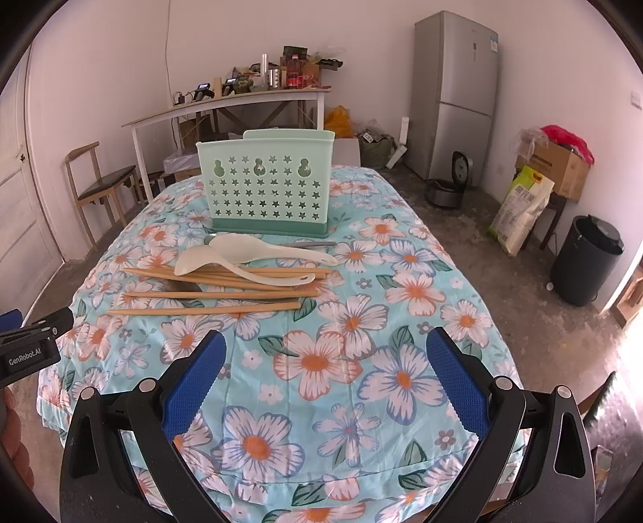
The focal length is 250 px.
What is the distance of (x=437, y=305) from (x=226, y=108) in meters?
2.323

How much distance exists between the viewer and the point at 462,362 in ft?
0.245

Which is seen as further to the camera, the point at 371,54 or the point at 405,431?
the point at 371,54

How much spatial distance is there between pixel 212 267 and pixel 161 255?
87 millimetres

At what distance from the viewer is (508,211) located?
1.135 metres

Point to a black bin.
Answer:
(587, 262)

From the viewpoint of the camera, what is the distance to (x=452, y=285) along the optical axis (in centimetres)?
26.8

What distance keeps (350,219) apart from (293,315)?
0.191 m

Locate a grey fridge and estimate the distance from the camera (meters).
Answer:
[458, 89], 1.378 meters

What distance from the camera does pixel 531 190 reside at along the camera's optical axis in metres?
1.000

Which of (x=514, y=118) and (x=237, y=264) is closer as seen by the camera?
(x=237, y=264)

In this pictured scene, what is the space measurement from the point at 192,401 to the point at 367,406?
135mm

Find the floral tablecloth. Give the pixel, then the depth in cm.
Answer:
(342, 362), 19.4 cm

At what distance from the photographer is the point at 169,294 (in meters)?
0.232

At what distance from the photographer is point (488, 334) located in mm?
212

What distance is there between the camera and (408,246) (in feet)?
1.030

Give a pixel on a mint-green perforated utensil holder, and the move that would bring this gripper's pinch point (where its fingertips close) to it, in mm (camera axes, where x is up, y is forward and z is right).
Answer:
[267,189], offset (134, 176, -80)

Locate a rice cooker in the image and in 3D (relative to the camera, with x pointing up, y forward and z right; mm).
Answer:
(446, 189), at (507, 1476, 797)

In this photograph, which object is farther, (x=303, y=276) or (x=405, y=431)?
(x=303, y=276)

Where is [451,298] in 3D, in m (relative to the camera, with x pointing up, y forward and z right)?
(-0.037, 0.253, 0.139)

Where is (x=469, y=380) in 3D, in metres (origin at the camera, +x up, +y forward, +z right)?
(-0.038, 0.066, 0.047)

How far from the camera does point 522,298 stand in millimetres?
912

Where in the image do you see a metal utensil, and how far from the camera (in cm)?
(310,243), 31.3 cm
